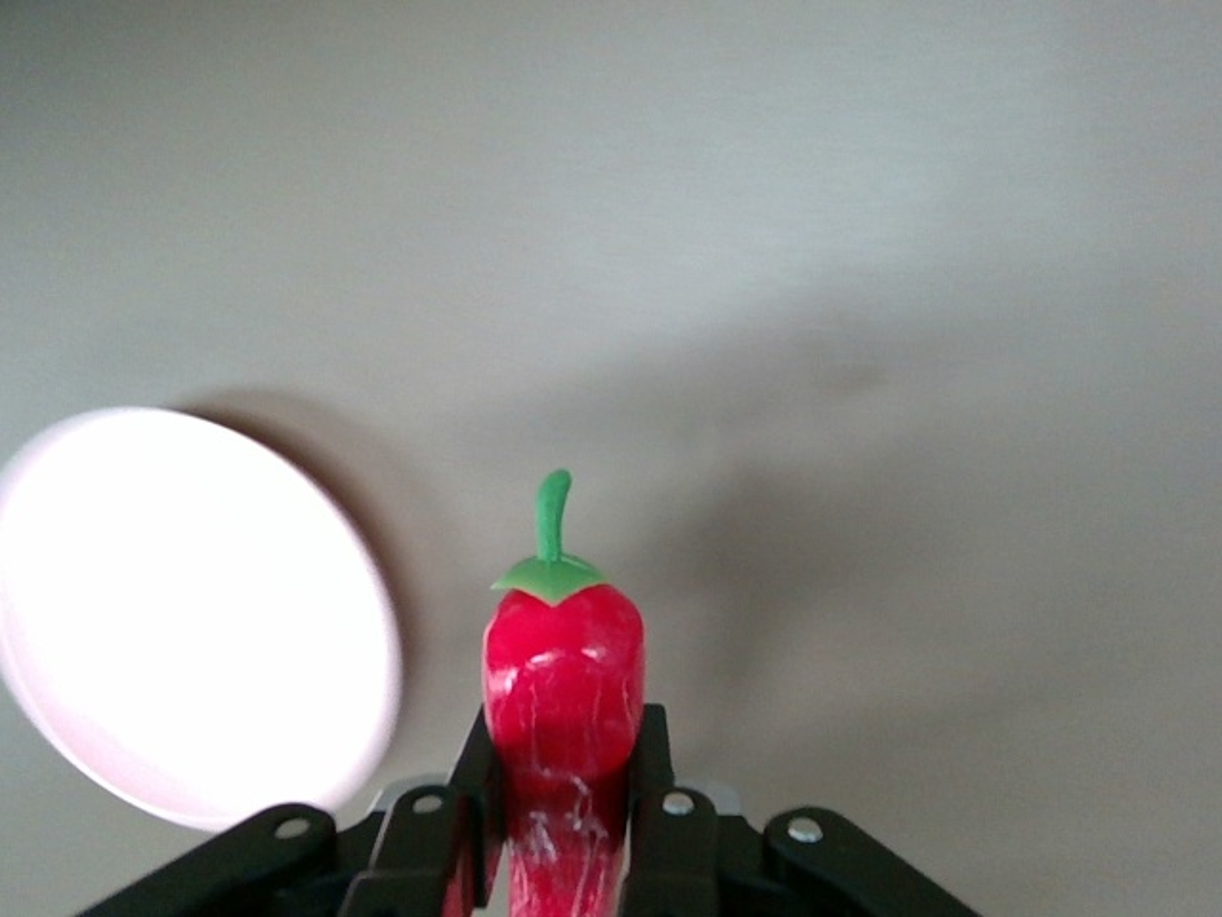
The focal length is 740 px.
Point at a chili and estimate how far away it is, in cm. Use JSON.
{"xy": [564, 669], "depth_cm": 13.1}
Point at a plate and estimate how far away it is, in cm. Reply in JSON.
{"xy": [182, 612], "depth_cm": 34.2}
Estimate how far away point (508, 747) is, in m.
0.134
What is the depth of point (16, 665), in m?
0.342
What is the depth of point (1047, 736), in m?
0.296
